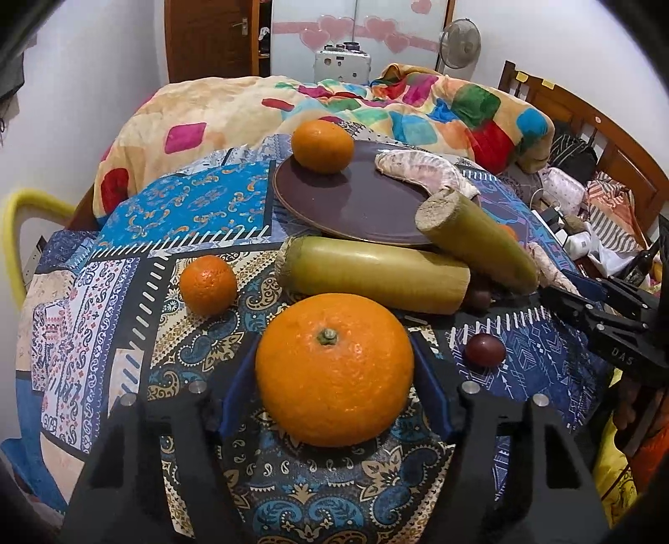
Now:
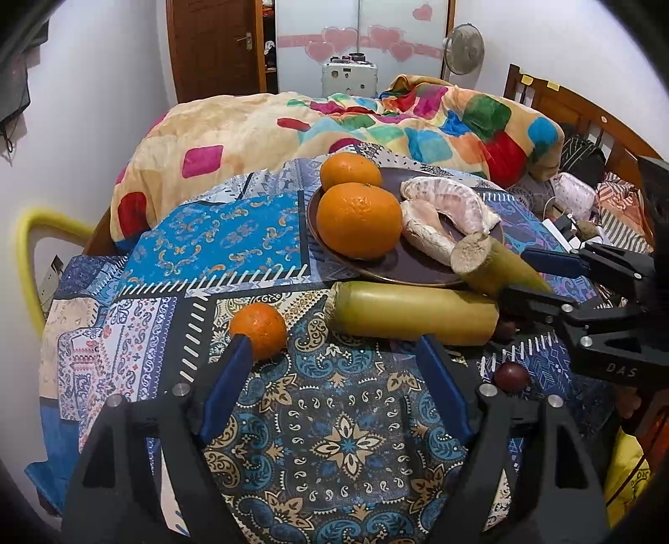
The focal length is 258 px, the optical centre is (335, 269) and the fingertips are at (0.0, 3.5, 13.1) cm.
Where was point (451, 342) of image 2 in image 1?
[417, 309]
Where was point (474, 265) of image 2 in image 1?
[441, 219]
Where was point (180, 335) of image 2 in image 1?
[137, 293]
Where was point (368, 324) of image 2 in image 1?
[322, 281]
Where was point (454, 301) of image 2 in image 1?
[419, 261]
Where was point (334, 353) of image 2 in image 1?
[285, 312]
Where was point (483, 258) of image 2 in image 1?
[451, 210]
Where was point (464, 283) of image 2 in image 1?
[432, 244]
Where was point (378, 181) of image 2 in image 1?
[349, 149]
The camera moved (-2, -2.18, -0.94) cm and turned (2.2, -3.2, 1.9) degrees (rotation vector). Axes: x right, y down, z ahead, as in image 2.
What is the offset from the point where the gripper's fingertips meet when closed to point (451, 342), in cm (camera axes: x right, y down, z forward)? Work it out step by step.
Same point in image 1: (417, 309)
Lens distortion: too large to triangulate
Depth by eye ≈ 14.9 cm
Right of the camera ≈ 7.5 cm
Down from the camera ≈ 4.7 cm
Offset = (right, down, depth) - fingertips = (7.5, 4.7, 14.9) - (0.0, 3.5, 13.1) = (7.5, 1.2, 1.8) cm
Between the fingers? no
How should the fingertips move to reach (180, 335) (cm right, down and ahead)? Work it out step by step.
Same point in image 1: (137, 293)
Lens distortion: too large to triangulate
Depth by eye ≈ 16.6 cm
Right of the camera ≈ -11.8 cm
Down from the camera ≈ 5.0 cm
Offset = (right, down, depth) - fingertips = (-11.8, 5.0, 16.6) - (0.0, 3.5, 13.1) = (-11.8, 1.5, 3.5) cm
Between the fingers? no
